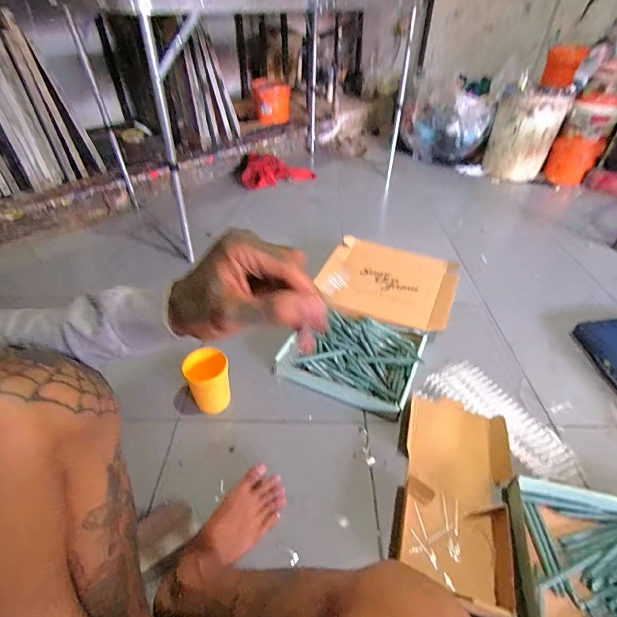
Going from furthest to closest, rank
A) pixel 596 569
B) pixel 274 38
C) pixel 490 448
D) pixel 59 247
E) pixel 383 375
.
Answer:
pixel 274 38 > pixel 59 247 > pixel 383 375 > pixel 490 448 > pixel 596 569

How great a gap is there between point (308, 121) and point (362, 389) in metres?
1.484

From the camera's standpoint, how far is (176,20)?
2.762 ft

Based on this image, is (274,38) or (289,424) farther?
(274,38)

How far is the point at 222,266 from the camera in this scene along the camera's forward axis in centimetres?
25.5

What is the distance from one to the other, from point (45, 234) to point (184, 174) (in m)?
0.590

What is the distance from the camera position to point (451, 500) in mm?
639

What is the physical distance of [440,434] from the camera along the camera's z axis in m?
0.744

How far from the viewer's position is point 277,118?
177.1 cm

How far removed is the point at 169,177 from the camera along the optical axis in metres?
1.408

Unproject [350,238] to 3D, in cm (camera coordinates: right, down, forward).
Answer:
(13.6, -22.6, 115.4)

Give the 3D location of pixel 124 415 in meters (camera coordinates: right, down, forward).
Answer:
(-0.374, 0.217, 0.726)

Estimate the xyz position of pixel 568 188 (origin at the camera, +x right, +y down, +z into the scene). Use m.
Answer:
(1.127, -0.520, 1.546)

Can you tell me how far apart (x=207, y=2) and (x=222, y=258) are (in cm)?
90.6

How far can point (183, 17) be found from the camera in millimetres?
815

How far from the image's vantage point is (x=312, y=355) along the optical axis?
858mm

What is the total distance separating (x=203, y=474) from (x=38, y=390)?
1.734 feet

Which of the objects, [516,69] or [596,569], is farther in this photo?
[516,69]

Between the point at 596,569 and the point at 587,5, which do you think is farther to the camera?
the point at 587,5

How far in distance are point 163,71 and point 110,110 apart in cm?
133.2

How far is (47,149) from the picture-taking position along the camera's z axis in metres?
1.291

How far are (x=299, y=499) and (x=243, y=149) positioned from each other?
4.905 feet

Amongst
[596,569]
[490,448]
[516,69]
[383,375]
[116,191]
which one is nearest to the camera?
[596,569]
